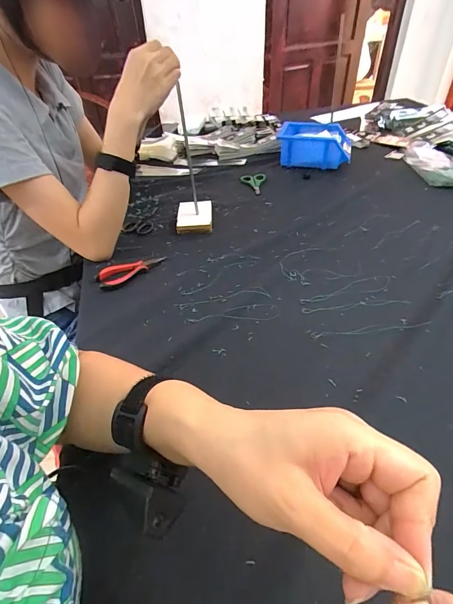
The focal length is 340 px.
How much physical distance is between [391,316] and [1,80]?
66.2cm

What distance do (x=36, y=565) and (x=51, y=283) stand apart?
0.627 meters

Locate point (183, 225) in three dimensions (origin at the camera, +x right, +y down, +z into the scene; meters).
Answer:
(-0.085, -0.154, 0.678)

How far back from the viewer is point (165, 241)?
649 millimetres

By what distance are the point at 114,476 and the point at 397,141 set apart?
105.8 centimetres

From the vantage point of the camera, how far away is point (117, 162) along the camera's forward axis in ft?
1.820

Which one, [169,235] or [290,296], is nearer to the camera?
[290,296]

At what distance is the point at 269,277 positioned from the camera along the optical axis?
1.833 feet

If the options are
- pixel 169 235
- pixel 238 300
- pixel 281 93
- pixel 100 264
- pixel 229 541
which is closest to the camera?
pixel 229 541

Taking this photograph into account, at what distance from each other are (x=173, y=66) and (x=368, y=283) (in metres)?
0.465

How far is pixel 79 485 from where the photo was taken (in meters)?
0.319

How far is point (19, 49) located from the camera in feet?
1.694

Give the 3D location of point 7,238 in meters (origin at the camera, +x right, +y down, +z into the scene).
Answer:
(-0.394, -0.114, 0.609)

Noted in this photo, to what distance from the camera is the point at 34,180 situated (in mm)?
491

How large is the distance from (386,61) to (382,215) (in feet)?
6.697

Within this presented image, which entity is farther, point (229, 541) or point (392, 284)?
point (392, 284)

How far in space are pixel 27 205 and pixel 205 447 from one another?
0.511 metres

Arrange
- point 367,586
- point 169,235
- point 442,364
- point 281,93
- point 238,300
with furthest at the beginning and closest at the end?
point 281,93, point 169,235, point 238,300, point 442,364, point 367,586

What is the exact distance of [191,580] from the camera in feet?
0.958

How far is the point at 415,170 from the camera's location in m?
0.808

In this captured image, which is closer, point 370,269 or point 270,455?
point 270,455

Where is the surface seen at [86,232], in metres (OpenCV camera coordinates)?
(-0.236, -0.116, 0.569)

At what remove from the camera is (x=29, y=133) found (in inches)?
21.84
